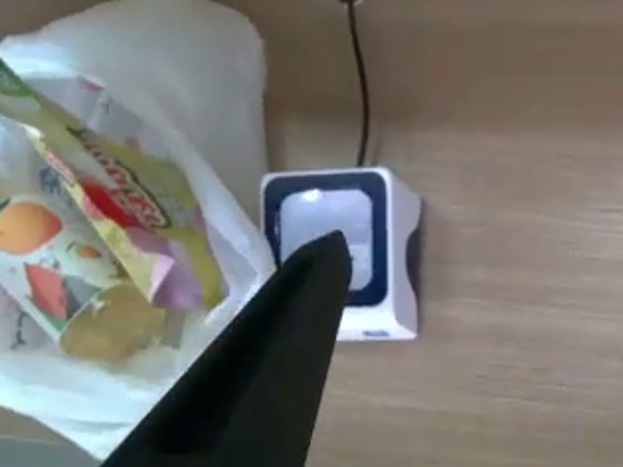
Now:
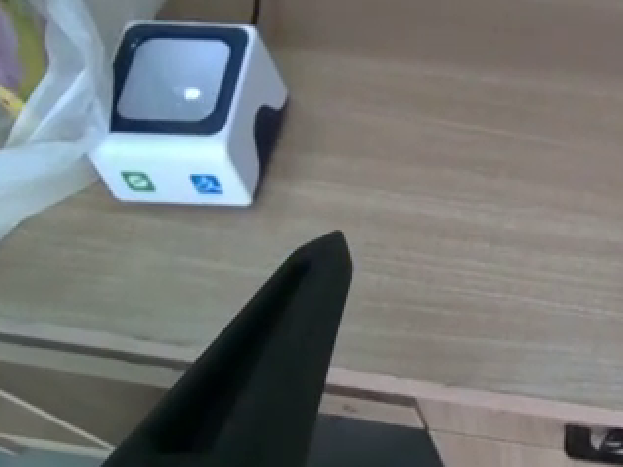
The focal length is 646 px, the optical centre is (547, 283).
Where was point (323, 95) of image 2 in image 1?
[454, 191]
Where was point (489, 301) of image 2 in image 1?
out of view
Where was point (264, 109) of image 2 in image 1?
[409, 240]
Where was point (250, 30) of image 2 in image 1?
[384, 173]
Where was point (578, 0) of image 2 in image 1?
out of view
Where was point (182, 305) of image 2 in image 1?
[377, 447]
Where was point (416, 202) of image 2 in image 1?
[569, 318]
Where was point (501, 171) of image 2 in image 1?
out of view
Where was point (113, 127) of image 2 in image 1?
hidden
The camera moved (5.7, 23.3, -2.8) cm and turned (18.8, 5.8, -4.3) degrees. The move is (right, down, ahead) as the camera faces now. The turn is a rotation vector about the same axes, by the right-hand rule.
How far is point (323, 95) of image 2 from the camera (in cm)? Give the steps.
In image 1: (454, 191)
Lens distortion: small
With the camera's turn undone = (454, 191) rotated by (-18.8, -5.8, 4.3) degrees = (384, 396)
Disparity in y = 396 − 95 = 301 px
Pixels from centre = 396 − 283 = 113 px
Depth = (focal length × move down − pixels from centre × move ahead) / disparity = (646 × 23.3 − 113 × (-2.8)) / 301 = (15051.8 − (-316.4)) / 301 = 15368.2 / 301 = 51.1 cm
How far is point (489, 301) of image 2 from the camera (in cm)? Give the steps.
In image 1: out of view, so can't triangulate
Depth ≈ 42.7 cm
